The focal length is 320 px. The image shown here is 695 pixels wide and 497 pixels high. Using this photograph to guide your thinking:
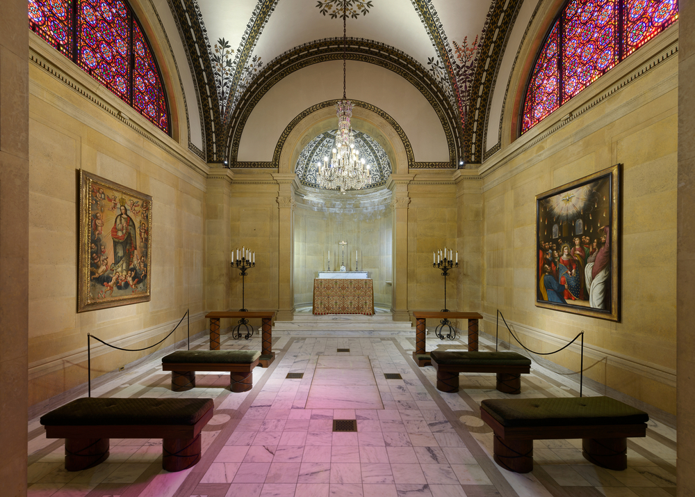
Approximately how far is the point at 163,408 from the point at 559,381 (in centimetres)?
594

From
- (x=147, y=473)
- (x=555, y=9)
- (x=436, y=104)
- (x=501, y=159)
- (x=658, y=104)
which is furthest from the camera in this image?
(x=436, y=104)

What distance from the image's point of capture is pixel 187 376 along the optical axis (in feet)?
17.0

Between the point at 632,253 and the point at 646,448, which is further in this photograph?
the point at 632,253

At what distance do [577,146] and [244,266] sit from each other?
8637 millimetres

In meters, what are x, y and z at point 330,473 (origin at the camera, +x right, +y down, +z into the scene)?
(-0.16, 2.17, 3.13)

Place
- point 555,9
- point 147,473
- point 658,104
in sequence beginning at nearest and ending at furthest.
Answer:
point 147,473 → point 658,104 → point 555,9

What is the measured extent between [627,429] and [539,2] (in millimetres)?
7843

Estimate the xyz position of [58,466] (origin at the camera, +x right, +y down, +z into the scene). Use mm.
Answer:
(-2851, 2151, 3205)

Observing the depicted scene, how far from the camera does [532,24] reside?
708cm

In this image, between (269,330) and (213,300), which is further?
(213,300)

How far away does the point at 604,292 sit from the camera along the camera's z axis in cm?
486

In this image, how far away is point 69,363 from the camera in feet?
15.4

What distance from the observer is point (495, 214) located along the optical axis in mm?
8703

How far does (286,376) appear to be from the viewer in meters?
5.85

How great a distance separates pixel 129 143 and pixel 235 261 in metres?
4.59

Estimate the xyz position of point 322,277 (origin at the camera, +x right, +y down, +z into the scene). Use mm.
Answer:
(-892, 1014, 11414)

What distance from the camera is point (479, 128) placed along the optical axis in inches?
379

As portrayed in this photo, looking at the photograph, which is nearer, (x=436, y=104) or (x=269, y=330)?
(x=269, y=330)

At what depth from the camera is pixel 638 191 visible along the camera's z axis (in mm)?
4406

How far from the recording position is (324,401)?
478 centimetres

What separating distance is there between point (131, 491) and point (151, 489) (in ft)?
0.51

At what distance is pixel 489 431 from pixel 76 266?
20.1 ft
